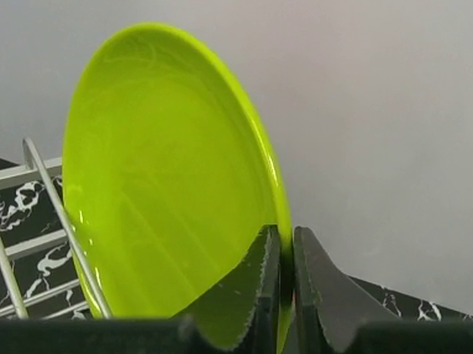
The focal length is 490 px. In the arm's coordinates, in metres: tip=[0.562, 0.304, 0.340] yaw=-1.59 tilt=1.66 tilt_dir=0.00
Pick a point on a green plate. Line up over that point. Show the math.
Green plate: at (175, 185)
Going straight down, the gripper lands at: (285, 238)
Error right in the picture ≈ -0.038 m
Error up in the picture ≈ 0.047 m
Picture right, in the arm's axes = (cos(yaw), sin(yaw)) = (cos(-1.59), sin(-1.59)) = (-0.019, -1.000)
Picture up, in the arm's axes = (-sin(yaw), cos(yaw)) = (1.000, -0.019)
Move = error right × picture right + error up × picture up = -0.038 × (-0.019, -1.000) + 0.047 × (1.000, -0.019) = (0.048, 0.037) m
Target = tip + move = (0.562, 0.304) + (0.048, 0.037) = (0.610, 0.341) m
Length of the move = √(0.048² + 0.037²) = 0.061 m
Lined up already (within 0.02 m)? 0.061 ≥ 0.02, so no
